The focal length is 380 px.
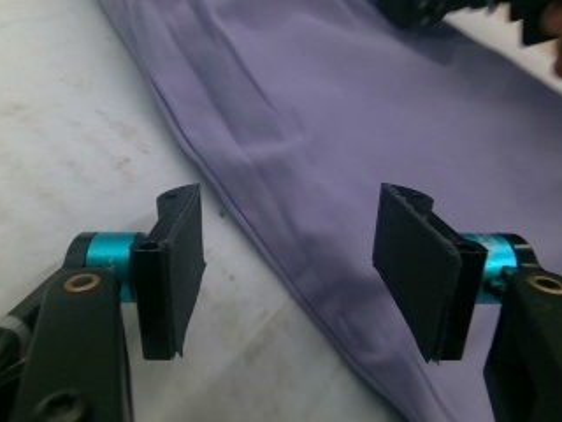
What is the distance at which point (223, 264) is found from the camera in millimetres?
114

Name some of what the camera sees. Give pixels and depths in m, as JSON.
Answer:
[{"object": "shorts", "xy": [341, 132], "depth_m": 0.147}]

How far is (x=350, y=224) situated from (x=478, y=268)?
0.157 feet

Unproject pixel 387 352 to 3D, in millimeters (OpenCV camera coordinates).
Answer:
(30, 40, 109)

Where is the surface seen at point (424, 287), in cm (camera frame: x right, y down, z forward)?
(3.0, 1.6, 8.2)

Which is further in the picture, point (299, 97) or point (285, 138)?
point (299, 97)

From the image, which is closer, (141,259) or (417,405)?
(141,259)

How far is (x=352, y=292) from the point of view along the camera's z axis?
105mm

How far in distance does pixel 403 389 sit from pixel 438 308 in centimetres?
4.8

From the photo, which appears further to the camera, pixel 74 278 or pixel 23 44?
pixel 23 44

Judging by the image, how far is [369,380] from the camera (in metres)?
0.112

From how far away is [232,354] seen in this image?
102 millimetres

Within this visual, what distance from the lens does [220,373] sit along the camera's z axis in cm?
9.8

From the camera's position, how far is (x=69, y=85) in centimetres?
12.6

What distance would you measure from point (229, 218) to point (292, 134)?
0.114 ft

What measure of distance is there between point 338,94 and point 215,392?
12.4 centimetres

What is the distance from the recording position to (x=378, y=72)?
0.601 ft

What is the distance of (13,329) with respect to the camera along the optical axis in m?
0.060
